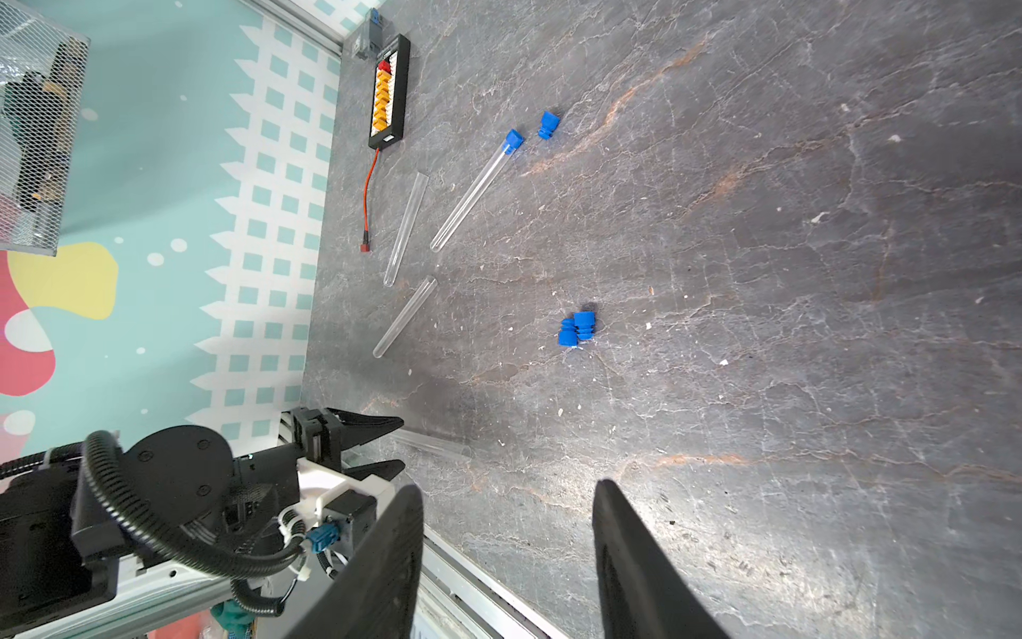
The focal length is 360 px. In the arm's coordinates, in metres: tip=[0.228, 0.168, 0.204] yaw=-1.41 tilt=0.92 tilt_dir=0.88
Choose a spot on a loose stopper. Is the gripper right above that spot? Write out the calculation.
Loose stopper: at (549, 124)
Going straight down, the gripper lands at: (695, 433)
Error right in the image ≈ -0.102 m
Error up in the image ≈ 0.253 m
Image right, in the arm's axes = (cos(yaw), sin(yaw)) = (cos(-1.41), sin(-1.41)) = (0.160, -0.987)
Image up, in the arm's axes = (-sin(yaw), cos(yaw)) = (0.987, 0.160)
Move = error right * image right + error up * image up = -0.102 * (0.160, -0.987) + 0.253 * (0.987, 0.160) = (0.233, 0.141) m
Goal = tip + move = (0.228, 0.168) + (0.233, 0.141) = (0.461, 0.309) m
Distance to move = sqrt(0.233^2 + 0.141^2) = 0.272 m
Lined up (within 0.02 m)? 0.272 >= 0.02, so no
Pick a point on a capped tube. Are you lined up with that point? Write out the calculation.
Capped tube: at (474, 190)
Going straight down, the gripper lands at: (695, 433)
Error right in the image ≈ -0.211 m
Error up in the image ≈ 0.230 m
Image right, in the arm's axes = (cos(yaw), sin(yaw)) = (cos(-1.41), sin(-1.41)) = (0.160, -0.987)
Image up, in the arm's axes = (-sin(yaw), cos(yaw)) = (0.987, 0.160)
Move = error right * image right + error up * image up = -0.211 * (0.160, -0.987) + 0.230 * (0.987, 0.160) = (0.193, 0.245) m
Goal = tip + move = (0.228, 0.168) + (0.193, 0.245) = (0.421, 0.413) m
Distance to move = sqrt(0.193^2 + 0.245^2) = 0.312 m
Lined up (within 0.02 m)? 0.312 >= 0.02, so no
